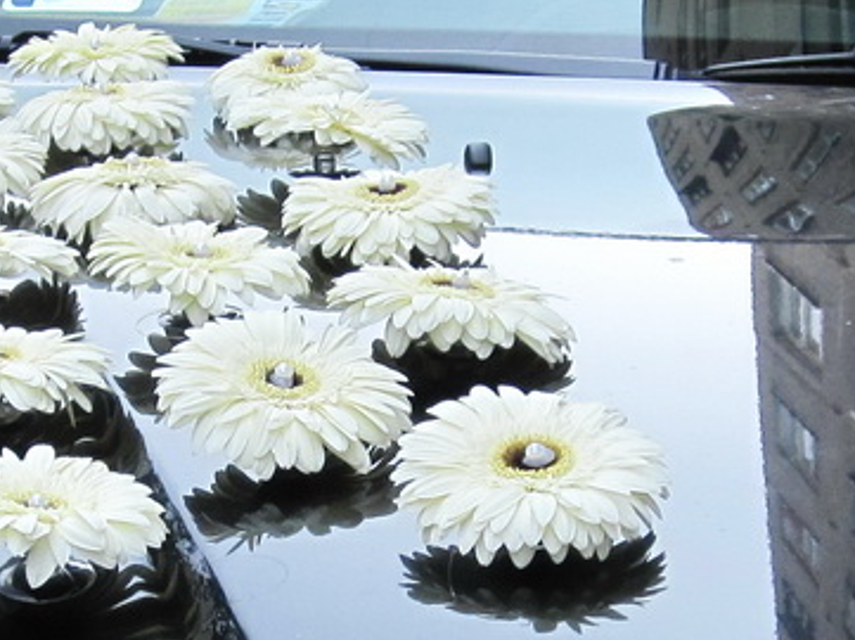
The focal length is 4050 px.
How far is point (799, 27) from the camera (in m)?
2.341
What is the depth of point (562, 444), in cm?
178.6
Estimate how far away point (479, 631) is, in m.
1.688
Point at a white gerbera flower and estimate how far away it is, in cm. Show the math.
Position in the image: (529, 475)
Endpoints: (394, 468), (669, 484)
Size in pixels = sqrt((669 - 394)^2 + (484 - 468)^2) = 275 px
Real size: about 12.0 cm
Distance = focal length * real size / size in pixels = 4050 * 12.0 / 275 = 176.7 cm
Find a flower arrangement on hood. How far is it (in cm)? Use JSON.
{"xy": [126, 235], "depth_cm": 205.1}
